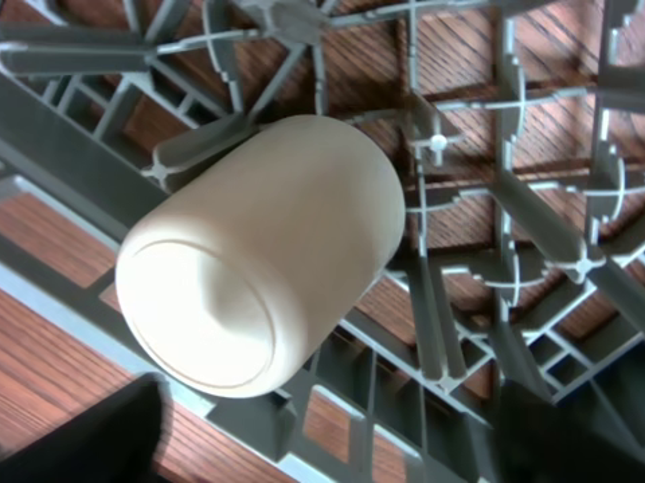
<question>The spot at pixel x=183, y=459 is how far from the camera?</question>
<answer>About 30 cm.</answer>
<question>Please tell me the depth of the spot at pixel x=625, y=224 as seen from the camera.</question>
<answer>About 19 cm from the camera.</answer>
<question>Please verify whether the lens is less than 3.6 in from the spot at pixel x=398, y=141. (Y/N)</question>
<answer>N</answer>
